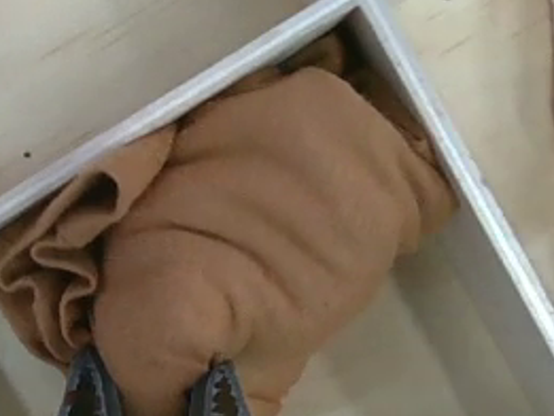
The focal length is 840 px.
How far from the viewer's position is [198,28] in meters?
0.172

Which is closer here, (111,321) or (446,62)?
(111,321)

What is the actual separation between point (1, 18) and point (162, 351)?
8.7cm

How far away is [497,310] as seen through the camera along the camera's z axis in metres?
0.160

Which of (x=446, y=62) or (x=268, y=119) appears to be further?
(x=446, y=62)

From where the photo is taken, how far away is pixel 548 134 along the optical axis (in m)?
0.177

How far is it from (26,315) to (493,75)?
0.343 feet

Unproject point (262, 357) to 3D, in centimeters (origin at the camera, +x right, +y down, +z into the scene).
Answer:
(-0.3, 2.3, 12.9)

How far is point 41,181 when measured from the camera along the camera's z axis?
0.418 ft

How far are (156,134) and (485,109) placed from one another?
0.078m

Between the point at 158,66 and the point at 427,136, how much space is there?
6.3 cm

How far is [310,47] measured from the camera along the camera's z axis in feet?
0.463

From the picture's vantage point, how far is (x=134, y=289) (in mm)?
126

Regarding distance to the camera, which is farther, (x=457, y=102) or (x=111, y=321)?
(x=457, y=102)

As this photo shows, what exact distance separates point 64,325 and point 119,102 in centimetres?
5.9

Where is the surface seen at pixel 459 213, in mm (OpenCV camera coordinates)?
(30, 1, 143)

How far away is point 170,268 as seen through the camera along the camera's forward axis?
126mm

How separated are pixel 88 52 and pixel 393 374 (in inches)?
3.67

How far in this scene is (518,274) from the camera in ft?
0.449

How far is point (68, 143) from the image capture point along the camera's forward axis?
17.2 cm

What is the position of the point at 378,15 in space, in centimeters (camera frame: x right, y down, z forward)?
(1.5, -2.9, 13.1)
